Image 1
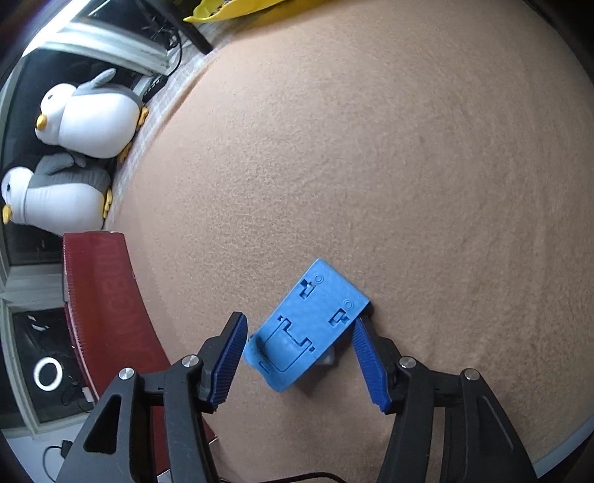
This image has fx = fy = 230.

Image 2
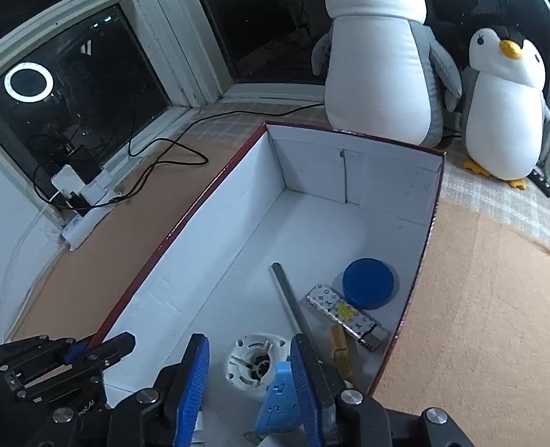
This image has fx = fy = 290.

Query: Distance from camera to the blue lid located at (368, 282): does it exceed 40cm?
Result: nope
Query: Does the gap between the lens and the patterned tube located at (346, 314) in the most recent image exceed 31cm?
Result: nope
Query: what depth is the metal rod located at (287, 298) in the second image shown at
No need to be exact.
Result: The camera is 28cm from the metal rod located at (287, 298) in the second image shown.
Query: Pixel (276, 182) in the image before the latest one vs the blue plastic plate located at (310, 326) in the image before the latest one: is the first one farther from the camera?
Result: yep
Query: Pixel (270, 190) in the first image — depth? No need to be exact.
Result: Approximately 15cm.
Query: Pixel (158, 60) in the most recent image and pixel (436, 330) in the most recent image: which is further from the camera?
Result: Pixel (158, 60) in the most recent image is the more distant one.
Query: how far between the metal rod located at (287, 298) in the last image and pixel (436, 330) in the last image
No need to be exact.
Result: roughly 15cm
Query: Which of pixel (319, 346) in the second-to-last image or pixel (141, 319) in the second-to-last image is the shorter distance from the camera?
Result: Looks like pixel (319, 346) in the second-to-last image.
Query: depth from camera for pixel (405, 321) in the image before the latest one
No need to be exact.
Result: Around 11cm.
